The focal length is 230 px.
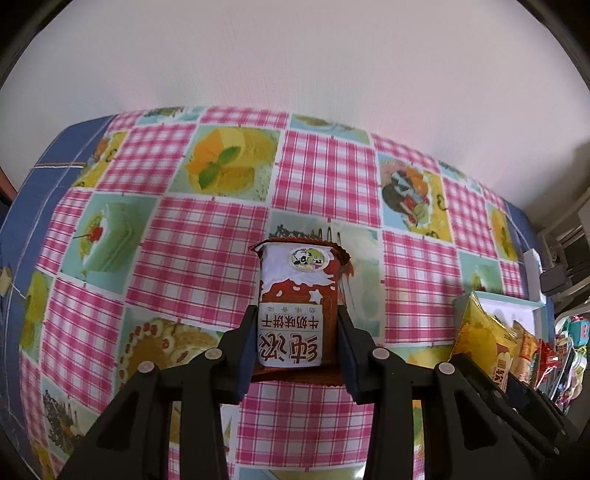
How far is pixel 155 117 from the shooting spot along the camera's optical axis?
260mm

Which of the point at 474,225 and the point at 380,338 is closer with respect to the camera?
the point at 380,338

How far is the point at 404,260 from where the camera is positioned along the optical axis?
228 millimetres

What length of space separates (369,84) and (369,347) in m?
0.31

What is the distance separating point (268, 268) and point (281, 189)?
0.487ft

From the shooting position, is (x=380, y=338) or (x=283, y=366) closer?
(x=283, y=366)

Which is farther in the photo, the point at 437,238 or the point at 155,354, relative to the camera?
the point at 437,238

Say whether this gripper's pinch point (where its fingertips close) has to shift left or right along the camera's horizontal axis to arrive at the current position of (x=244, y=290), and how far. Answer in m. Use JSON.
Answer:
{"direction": "left", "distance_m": 0.043}

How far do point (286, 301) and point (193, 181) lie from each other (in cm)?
19.5

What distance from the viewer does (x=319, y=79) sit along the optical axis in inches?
9.34

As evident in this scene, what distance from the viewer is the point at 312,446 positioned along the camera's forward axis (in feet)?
0.46

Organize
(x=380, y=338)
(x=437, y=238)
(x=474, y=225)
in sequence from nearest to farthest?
1. (x=380, y=338)
2. (x=437, y=238)
3. (x=474, y=225)

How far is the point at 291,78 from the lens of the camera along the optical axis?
241 mm

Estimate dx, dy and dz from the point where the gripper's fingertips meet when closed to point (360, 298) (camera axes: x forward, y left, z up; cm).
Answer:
(7.4, -6.3, -0.7)

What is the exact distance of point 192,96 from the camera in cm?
26.4

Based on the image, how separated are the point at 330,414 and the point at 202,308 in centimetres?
14.3

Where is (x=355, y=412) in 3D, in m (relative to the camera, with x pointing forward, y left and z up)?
(0.158, -0.054, -0.140)

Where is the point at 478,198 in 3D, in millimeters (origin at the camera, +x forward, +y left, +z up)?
(301, -334, 99)

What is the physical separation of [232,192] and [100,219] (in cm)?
16.9

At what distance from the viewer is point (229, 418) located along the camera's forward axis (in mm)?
142

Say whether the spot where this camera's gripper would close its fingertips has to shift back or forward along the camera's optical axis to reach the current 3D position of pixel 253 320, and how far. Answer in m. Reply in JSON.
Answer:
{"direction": "back", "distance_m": 0.026}

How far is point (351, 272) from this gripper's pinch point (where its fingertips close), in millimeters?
101

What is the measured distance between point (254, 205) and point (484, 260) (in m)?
0.34

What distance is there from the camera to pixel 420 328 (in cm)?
19.9

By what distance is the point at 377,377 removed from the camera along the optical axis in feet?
0.23

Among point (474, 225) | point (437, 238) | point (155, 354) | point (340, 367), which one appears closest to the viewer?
point (340, 367)

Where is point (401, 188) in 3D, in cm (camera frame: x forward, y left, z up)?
(26.6, -14.1, 8.6)
